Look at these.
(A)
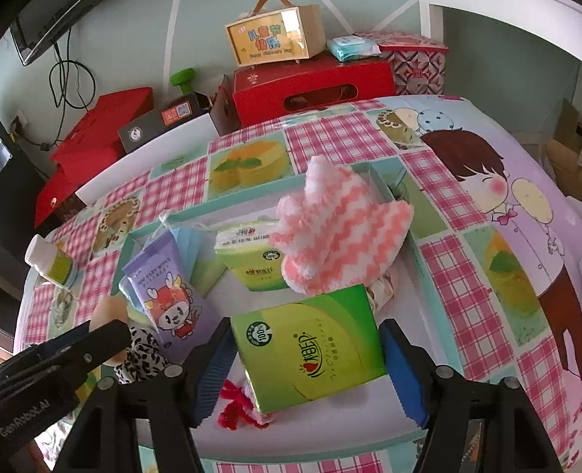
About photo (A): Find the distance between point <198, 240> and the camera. around 239 millimetres
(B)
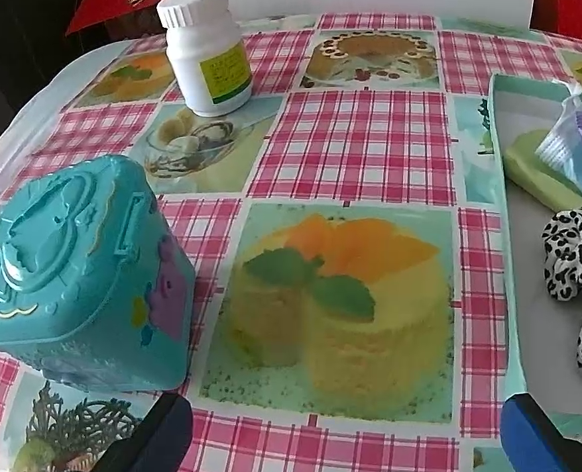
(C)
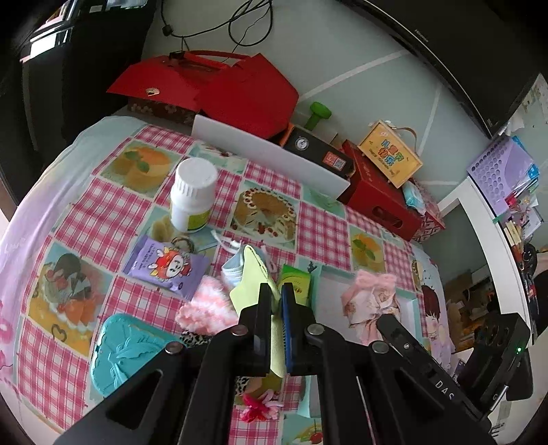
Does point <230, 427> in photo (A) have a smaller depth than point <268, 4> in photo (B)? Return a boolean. true
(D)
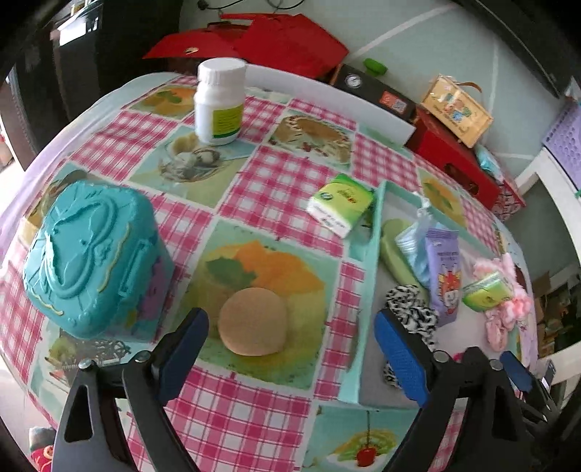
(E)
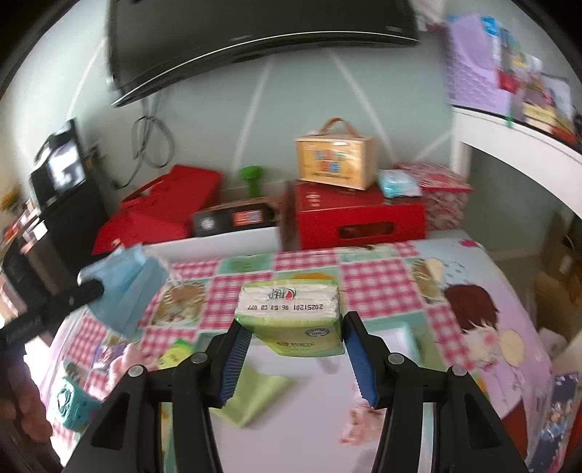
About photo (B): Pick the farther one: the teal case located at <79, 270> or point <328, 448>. point <328, 448>
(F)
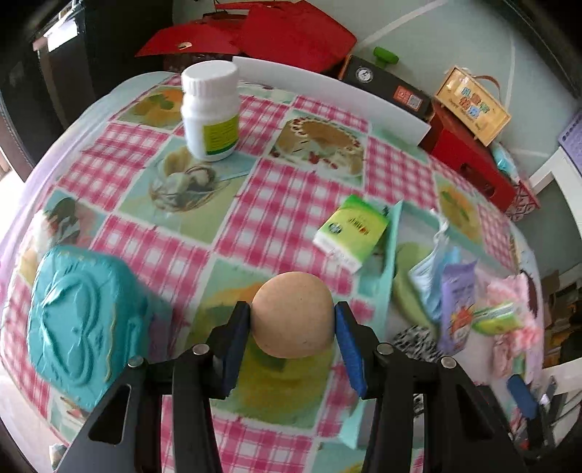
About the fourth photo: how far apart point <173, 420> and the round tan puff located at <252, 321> around 99 millimetres
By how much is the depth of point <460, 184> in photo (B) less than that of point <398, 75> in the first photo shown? 244 millimetres
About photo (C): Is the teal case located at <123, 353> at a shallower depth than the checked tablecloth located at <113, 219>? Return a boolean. true
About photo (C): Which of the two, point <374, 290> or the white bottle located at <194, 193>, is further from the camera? the white bottle located at <194, 193>
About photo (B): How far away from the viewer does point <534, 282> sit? around 168 millimetres
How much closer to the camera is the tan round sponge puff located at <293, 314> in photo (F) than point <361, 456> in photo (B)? 32 millimetres
